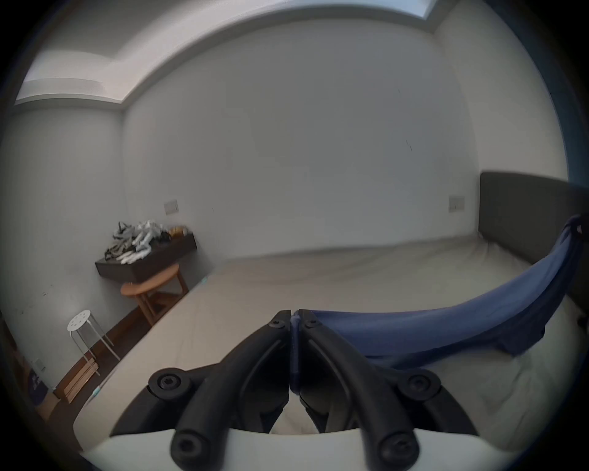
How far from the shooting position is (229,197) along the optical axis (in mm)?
1108

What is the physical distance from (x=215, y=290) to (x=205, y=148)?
947 mm

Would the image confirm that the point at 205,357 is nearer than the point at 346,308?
Yes

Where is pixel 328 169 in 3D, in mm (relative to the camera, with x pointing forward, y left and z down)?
(961, -198, -393)

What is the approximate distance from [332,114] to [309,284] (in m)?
0.960

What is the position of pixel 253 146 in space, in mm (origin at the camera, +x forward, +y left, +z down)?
(983, 255, -564)

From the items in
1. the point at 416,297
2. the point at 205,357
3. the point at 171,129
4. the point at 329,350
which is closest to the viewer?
the point at 329,350

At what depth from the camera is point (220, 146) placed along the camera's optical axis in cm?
100.9

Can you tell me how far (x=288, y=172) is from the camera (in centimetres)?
100.3

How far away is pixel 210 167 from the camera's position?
1.060 m

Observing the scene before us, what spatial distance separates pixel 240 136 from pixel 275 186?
415mm

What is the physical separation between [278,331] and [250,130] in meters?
1.162

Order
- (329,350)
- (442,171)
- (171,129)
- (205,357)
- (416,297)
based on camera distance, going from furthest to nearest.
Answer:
(171,129)
(442,171)
(416,297)
(205,357)
(329,350)

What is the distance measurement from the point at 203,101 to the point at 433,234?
6.251 ft

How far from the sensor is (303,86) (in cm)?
82.0

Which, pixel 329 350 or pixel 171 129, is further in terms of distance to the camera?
pixel 171 129

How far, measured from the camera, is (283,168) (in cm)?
100.0

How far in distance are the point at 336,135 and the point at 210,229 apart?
1.077 metres

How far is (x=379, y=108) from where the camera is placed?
791mm

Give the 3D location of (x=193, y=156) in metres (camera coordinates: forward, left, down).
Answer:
(1.052, 0.741, -0.586)

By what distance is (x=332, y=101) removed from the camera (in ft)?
2.721

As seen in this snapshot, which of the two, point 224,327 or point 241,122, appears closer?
point 224,327

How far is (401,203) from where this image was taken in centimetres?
94.5
